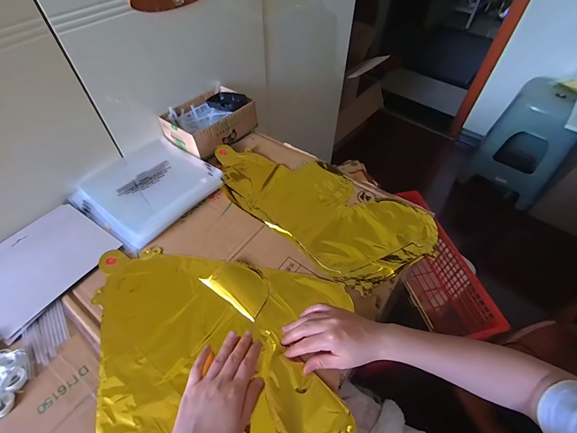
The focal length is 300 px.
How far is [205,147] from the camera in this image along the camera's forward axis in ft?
2.10

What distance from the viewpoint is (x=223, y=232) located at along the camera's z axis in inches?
21.37

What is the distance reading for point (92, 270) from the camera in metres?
0.49

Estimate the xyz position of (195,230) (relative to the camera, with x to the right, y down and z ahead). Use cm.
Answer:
(-17.2, 2.6, 54.7)

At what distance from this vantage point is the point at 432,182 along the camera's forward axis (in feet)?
6.67

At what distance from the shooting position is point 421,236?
21.78 inches

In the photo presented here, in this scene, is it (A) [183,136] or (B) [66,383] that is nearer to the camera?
(B) [66,383]

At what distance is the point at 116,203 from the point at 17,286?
0.20 metres

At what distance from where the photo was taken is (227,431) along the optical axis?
0.33m

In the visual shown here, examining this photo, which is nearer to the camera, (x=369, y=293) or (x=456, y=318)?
(x=369, y=293)

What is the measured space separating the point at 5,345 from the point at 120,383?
180mm

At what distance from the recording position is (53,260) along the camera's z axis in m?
0.50

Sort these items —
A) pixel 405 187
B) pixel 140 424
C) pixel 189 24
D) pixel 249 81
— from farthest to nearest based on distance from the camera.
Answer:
pixel 405 187 > pixel 249 81 > pixel 189 24 > pixel 140 424

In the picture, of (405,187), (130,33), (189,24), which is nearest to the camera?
(130,33)

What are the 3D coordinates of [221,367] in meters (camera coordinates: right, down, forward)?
(-0.085, 0.192, 0.377)

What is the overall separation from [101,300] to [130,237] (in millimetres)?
111

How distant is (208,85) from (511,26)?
1516 millimetres

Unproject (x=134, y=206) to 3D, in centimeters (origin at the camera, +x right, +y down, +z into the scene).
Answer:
(-29.1, -2.0, 56.2)

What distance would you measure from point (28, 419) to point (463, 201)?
2.24m

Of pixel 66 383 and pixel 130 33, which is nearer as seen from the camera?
pixel 66 383

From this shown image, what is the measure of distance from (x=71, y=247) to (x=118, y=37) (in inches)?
16.07

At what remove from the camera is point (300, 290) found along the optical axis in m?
0.48

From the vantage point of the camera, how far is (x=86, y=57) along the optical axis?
54.7 centimetres
